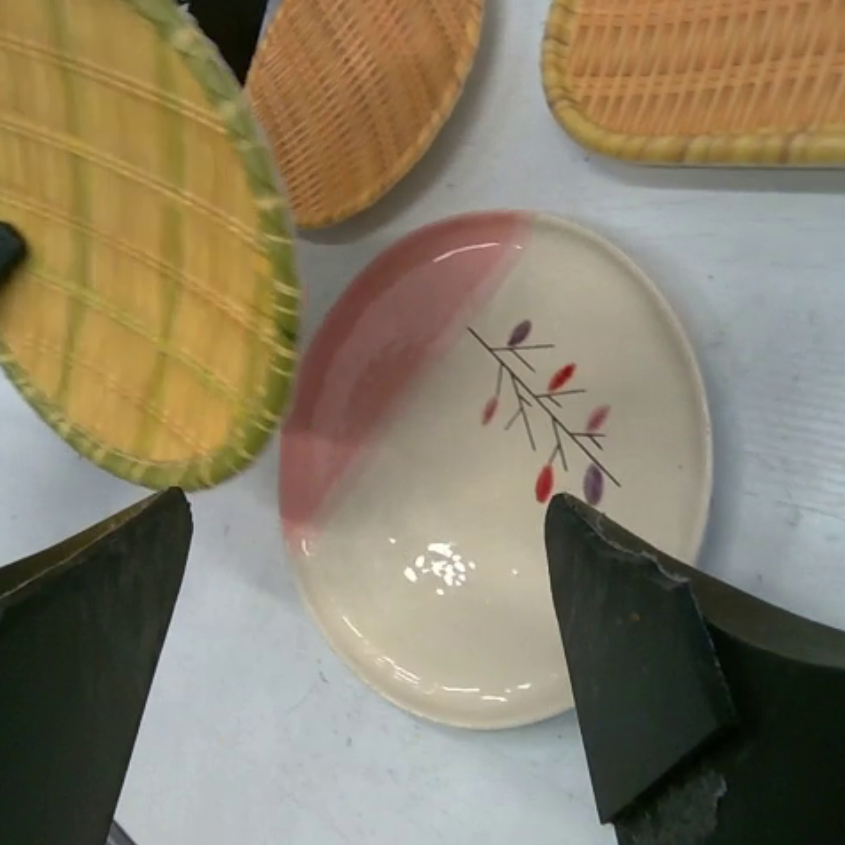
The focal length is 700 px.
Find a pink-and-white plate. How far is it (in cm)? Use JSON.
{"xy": [497, 368], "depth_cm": 28.5}
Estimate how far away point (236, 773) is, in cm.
37.8
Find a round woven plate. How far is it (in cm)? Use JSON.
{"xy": [87, 121], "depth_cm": 21.7}
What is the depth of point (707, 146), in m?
0.24
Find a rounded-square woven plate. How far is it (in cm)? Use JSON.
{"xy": [671, 80], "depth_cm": 26.1}
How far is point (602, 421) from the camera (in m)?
0.25
